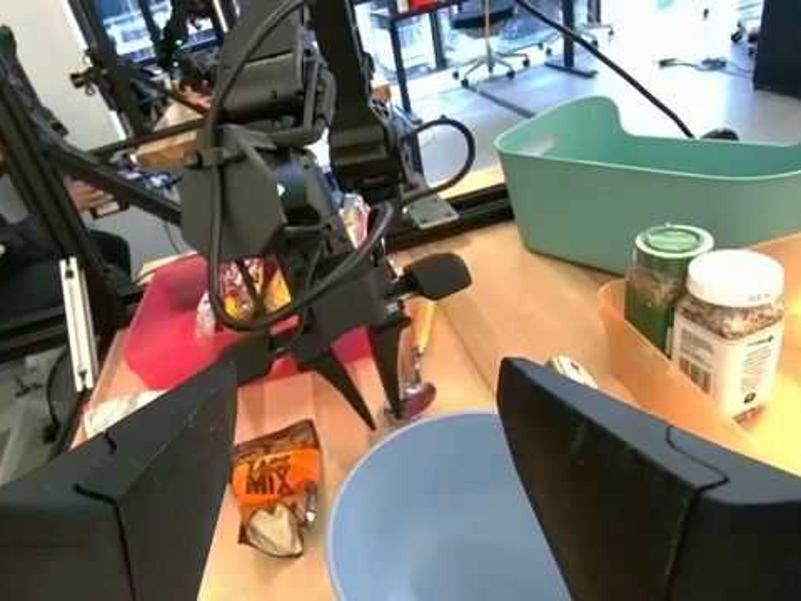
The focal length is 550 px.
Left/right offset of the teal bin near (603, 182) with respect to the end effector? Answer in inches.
My estimate is 8.9 in to the right.
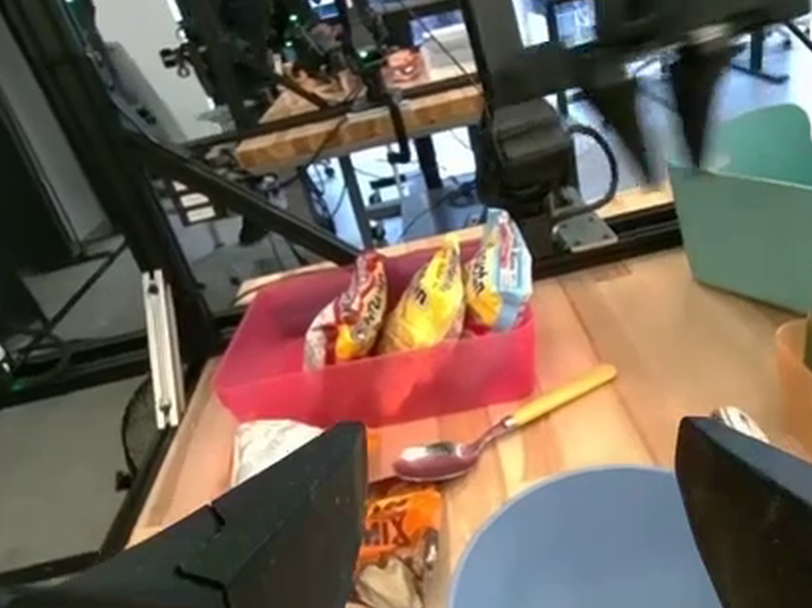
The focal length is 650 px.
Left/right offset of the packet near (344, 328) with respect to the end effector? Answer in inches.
My estimate is 4.5 in to the left.
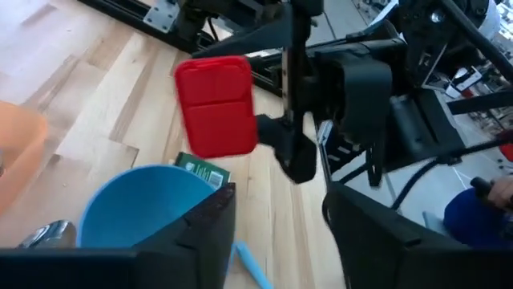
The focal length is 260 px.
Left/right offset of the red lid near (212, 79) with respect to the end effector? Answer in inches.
My estimate is 1.5 in to the left.
